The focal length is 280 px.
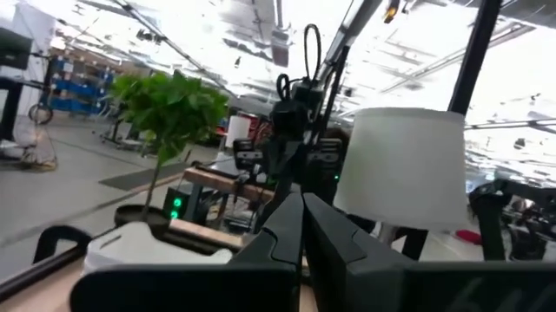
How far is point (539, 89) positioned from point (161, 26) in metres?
6.261

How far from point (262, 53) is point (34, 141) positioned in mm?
3950

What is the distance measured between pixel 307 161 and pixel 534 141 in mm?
5954

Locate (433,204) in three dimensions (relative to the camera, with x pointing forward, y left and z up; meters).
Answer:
(0.471, -0.258, -0.077)

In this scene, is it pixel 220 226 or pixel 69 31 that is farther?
pixel 69 31

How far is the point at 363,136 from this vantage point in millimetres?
540

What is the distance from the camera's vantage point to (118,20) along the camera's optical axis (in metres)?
5.175

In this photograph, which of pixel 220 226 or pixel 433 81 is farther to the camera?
pixel 433 81

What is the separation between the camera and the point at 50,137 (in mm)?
4930

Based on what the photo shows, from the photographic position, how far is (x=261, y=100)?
5.565 meters

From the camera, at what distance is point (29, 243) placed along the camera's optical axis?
6.787 ft

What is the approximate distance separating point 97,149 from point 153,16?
270.7 centimetres

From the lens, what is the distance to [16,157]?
141.30 inches

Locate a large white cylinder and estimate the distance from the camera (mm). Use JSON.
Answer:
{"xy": [400, 165], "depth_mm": 488}

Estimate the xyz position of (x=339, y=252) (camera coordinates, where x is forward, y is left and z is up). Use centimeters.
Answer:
(6.3, -1.3, -2.1)

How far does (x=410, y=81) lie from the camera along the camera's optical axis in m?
4.944

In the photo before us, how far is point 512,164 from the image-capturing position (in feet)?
15.732

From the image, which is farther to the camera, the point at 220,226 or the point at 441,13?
the point at 441,13
